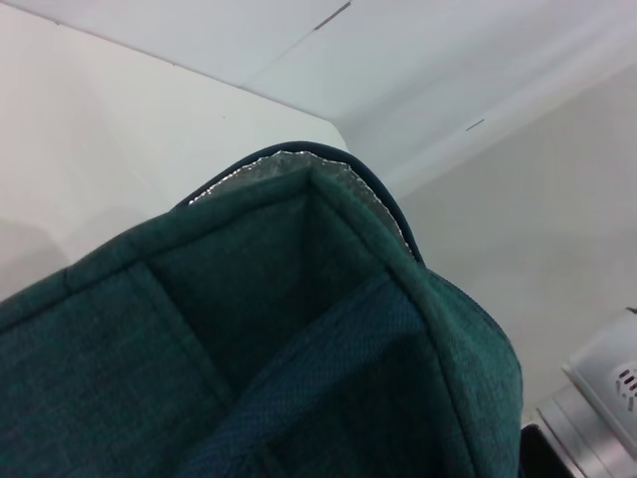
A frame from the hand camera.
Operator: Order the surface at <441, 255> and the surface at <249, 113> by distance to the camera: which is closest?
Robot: The surface at <249, 113>.
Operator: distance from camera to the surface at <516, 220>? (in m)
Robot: 1.44 m.
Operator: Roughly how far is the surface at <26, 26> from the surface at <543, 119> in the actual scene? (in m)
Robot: 1.22 m.
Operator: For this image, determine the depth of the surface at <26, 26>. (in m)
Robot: 0.40 m.
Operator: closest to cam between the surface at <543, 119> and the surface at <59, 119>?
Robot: The surface at <59, 119>.
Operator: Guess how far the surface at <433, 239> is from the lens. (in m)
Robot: 1.51 m.
